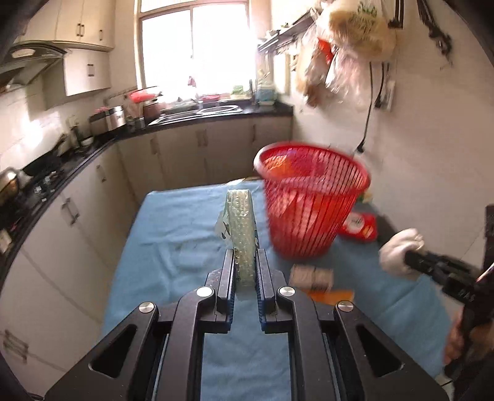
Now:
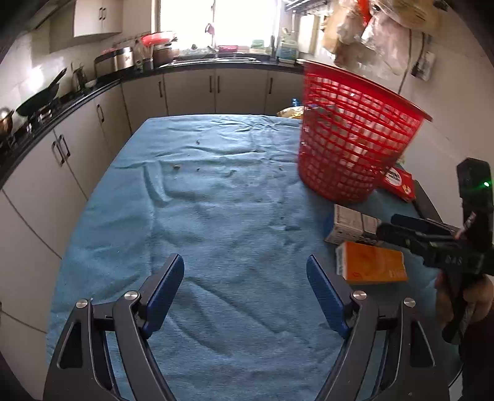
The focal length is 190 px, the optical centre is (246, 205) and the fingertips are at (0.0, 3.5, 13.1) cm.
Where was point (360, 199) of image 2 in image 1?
[319, 253]
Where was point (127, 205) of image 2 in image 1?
[147, 276]
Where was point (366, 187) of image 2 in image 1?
[320, 246]
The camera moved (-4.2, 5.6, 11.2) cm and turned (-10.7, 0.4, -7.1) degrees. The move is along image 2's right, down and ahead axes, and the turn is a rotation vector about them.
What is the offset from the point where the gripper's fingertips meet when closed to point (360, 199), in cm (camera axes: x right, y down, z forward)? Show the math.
In image 1: (319, 253)
Lens distortion: too large to triangulate
Depth ~ 26.0 cm
Right of the camera ~ 17.9 cm
Down from the camera ~ -1.0 cm
From the fingertips = (right, down, depth) - fingertips = (17.9, -1.0, 26.0) - (0.0, 3.5, 13.1) = (17.9, -4.5, 12.9) cm
Between the fingers? no
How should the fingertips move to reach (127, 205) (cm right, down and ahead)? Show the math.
In image 1: (147, 276)
Lens distortion: too large to triangulate
Depth ~ 23.2 cm
Right of the camera ~ -16.8 cm
Down from the camera ~ -0.1 cm
From the fingertips = (right, down, depth) - fingertips = (-16.8, -0.1, 23.2) - (0.0, 3.5, 13.1) = (-16.8, -3.6, 10.1) cm
Between the fingers? no
